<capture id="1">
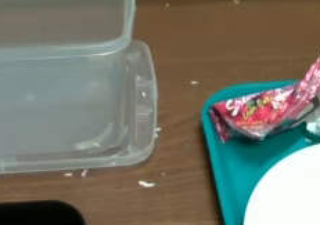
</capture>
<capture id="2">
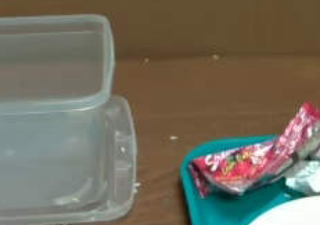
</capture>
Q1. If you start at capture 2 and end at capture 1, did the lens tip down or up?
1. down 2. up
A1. 1. down

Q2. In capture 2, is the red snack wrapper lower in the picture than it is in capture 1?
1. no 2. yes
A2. 2. yes

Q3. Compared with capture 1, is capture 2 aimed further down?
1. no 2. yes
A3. 1. no

